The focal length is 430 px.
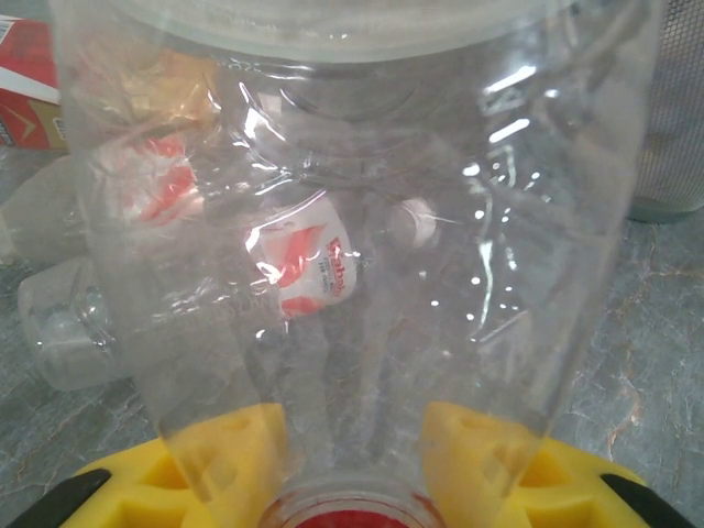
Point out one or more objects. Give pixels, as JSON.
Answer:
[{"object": "bottle", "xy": [363, 165]}]

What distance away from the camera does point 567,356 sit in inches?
11.65

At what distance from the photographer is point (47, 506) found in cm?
5.5

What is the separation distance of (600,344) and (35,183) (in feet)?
1.221

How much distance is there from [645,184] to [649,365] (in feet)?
0.500

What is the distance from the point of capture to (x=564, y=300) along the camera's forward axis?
1.006 feet

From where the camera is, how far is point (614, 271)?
1.159 feet

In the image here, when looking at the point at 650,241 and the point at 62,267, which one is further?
the point at 650,241

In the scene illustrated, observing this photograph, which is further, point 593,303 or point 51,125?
point 593,303

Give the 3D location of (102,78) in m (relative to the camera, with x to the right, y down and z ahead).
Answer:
(-0.146, -0.111, 0.256)

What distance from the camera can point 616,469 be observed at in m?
0.064

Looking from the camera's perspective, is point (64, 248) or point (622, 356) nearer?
point (64, 248)

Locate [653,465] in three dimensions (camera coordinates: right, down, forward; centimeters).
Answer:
(19.7, 12.9, 27.5)

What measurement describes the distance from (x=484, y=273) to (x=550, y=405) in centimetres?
9.5

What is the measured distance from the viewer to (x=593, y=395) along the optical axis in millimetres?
291

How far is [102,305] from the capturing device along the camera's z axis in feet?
0.635

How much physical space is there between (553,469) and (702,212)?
478 millimetres

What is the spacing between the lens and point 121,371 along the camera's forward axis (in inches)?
8.25
